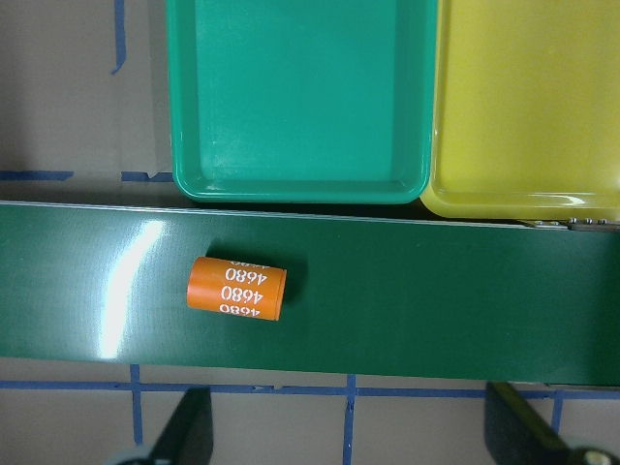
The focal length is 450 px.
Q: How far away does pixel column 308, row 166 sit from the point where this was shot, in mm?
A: It's 464mm away.
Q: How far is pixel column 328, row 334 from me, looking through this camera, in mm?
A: About 425mm from the camera.
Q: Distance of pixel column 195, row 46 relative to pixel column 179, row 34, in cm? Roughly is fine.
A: Roughly 2cm in a straight line.
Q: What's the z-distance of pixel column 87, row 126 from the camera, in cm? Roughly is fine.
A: The camera is 46cm from pixel column 87, row 126.
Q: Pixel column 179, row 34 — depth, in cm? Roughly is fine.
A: Estimated at 43cm.
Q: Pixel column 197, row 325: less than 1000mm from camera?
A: yes
